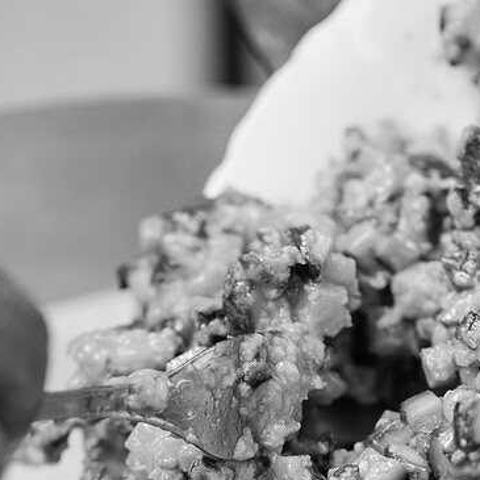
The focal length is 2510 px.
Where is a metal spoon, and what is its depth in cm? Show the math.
Pixel: (183, 407)
Edge pixels: (38, 412), (250, 385)
Apparent span = √((250 - 38)² + (412 - 385)²) = 214 px
Actual span ≈ 8.0 cm
Distance from the camera = focal length × actual span / apparent span = 2510 × 8.0 / 214 = 93.8 cm
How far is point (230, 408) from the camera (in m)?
0.94
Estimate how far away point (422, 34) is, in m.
1.05
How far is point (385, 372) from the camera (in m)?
1.04
